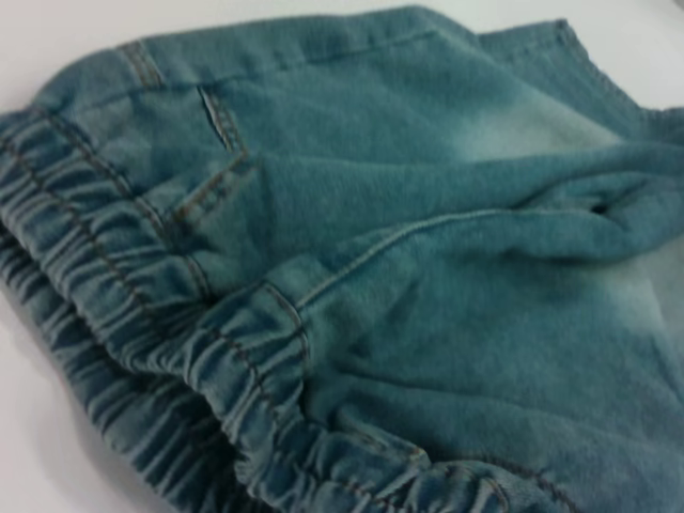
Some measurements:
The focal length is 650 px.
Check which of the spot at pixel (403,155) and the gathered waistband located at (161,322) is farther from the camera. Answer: spot at pixel (403,155)
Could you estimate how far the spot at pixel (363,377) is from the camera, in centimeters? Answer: 24.3
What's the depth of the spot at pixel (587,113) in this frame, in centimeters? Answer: 48.3
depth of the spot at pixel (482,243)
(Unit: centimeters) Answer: 29.7
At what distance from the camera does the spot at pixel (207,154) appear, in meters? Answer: 0.254
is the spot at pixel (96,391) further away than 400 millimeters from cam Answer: No
